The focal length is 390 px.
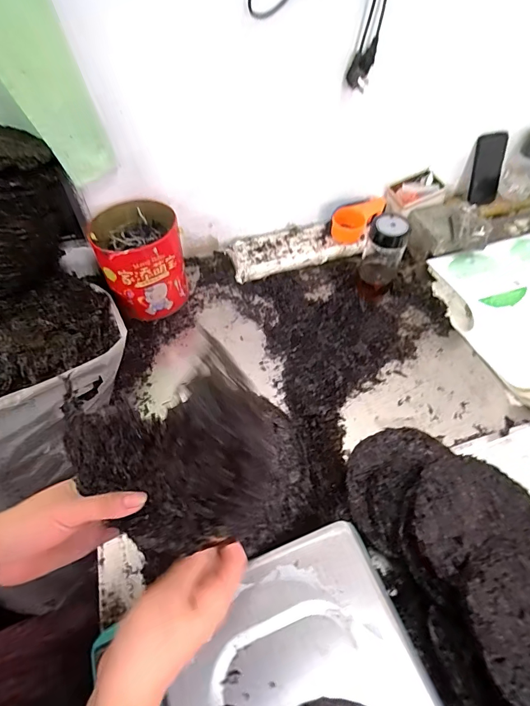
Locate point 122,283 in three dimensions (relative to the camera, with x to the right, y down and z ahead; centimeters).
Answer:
(-27.8, -13.7, 75.4)

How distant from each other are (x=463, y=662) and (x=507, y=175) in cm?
108.8

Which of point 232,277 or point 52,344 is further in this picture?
point 232,277

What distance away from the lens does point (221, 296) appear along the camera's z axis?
87.9 centimetres

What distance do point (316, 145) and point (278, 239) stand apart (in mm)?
217

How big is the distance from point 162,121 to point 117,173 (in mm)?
132

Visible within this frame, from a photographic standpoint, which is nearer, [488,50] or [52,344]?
[52,344]

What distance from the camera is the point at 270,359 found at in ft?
2.565

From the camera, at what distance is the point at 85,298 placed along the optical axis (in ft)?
2.450

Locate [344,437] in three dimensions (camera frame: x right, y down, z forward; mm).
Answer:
(140, 149, 685)

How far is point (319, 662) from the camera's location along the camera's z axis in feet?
1.211

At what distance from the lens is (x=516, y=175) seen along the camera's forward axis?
1024 mm

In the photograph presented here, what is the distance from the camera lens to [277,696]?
0.354 metres

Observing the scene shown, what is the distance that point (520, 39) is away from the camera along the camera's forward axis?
2.723ft

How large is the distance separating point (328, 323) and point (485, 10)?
68.7cm

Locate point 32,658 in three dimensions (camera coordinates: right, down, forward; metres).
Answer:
(-0.267, 0.351, 0.443)

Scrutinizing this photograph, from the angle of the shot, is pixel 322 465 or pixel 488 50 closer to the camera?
pixel 322 465

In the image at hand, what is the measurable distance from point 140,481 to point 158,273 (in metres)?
0.522

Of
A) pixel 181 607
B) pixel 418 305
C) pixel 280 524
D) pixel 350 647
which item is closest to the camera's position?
pixel 181 607

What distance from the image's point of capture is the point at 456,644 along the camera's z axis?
0.472m

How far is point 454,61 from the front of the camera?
823 mm

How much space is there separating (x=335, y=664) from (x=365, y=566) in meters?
0.096

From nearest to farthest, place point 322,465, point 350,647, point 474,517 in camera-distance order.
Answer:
1. point 350,647
2. point 474,517
3. point 322,465
